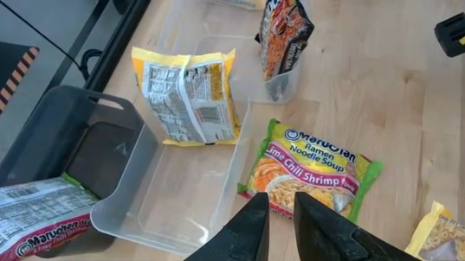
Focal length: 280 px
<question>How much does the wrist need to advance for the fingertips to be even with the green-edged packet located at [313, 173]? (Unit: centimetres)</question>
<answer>20.8</answer>
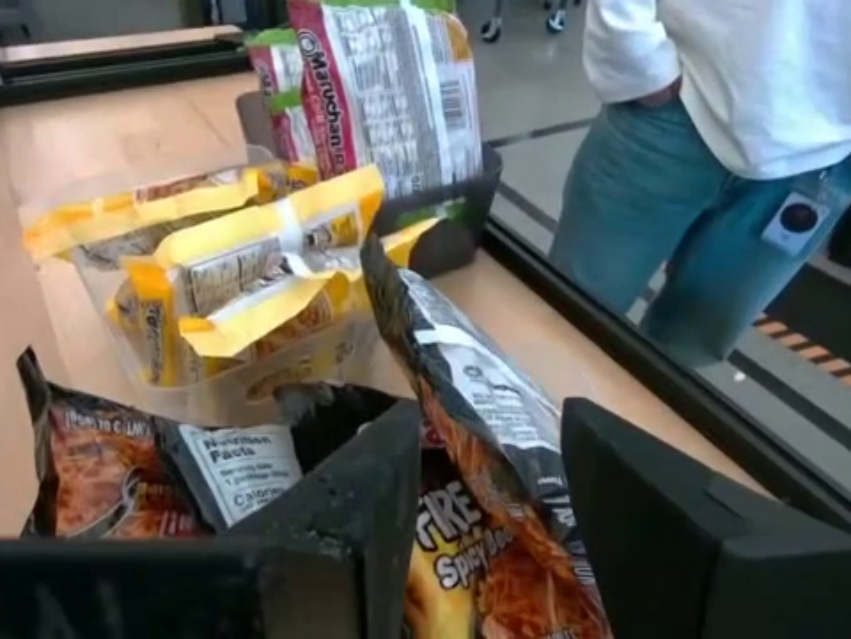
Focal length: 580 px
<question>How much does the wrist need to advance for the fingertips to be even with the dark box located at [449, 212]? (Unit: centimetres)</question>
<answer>29.2</answer>
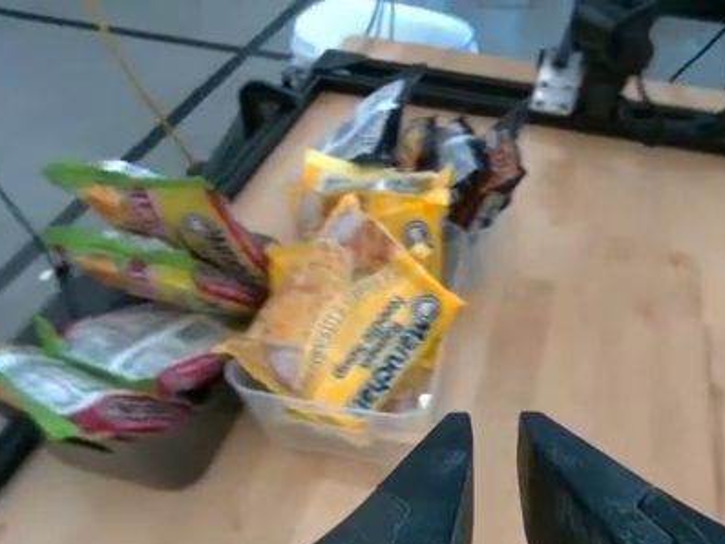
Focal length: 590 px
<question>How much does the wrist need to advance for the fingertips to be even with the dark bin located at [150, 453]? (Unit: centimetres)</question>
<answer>23.6</answer>
